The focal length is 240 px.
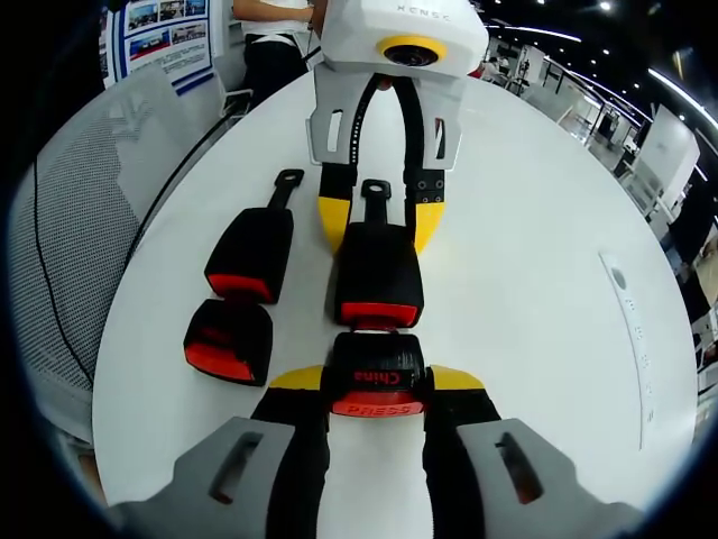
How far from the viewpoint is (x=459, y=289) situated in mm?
177

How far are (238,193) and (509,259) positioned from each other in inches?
11.29

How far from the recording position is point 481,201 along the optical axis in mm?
239

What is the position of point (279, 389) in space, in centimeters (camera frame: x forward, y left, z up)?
(8.2, 3.5, -4.8)

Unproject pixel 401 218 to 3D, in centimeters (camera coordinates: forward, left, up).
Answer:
(21.4, -3.0, 4.7)

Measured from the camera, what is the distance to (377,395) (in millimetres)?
104

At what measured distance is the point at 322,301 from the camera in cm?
15.9

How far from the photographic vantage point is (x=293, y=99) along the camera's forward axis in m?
0.428

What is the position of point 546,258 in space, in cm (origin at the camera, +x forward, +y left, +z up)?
(20.7, -19.5, 1.1)

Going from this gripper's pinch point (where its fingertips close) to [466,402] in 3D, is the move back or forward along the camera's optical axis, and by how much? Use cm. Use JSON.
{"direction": "back", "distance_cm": 5.1}

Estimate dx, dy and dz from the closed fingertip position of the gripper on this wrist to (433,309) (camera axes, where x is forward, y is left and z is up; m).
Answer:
(0.039, -0.043, 0.033)

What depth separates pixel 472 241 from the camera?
0.207 meters

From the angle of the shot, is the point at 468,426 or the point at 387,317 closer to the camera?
the point at 468,426

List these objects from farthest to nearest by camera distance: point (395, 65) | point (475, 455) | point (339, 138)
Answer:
point (339, 138) → point (395, 65) → point (475, 455)

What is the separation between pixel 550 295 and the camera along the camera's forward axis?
0.182m

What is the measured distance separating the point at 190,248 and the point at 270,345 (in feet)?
0.426

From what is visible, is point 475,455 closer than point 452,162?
Yes

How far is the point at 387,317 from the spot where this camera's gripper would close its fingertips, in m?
0.036

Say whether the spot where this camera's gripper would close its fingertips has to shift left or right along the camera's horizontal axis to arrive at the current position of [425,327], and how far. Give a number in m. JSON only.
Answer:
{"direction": "right", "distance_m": 0.035}

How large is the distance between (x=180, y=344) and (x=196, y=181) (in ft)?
0.718

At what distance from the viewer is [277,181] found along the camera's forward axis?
0.224m

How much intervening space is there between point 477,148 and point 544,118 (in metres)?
0.706

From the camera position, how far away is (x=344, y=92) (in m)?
0.109

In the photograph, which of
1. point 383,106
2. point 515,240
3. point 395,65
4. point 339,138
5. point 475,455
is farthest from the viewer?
point 383,106

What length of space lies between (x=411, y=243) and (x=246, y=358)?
0.418 feet

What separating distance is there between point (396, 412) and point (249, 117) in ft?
1.715

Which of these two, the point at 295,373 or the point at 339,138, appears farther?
the point at 339,138
